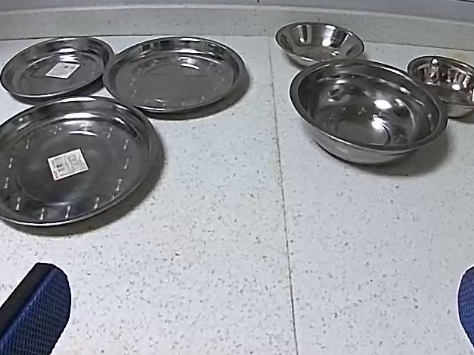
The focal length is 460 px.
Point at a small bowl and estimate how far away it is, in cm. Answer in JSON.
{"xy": [319, 42], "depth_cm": 68.8}
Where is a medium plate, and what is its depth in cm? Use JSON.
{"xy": [176, 76], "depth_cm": 62.5}
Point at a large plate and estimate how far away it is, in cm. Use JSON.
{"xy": [67, 160], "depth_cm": 47.8}
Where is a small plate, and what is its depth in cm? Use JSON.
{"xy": [58, 68], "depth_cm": 63.4}
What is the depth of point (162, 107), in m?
0.55
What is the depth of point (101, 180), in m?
0.46
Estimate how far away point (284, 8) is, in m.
0.71
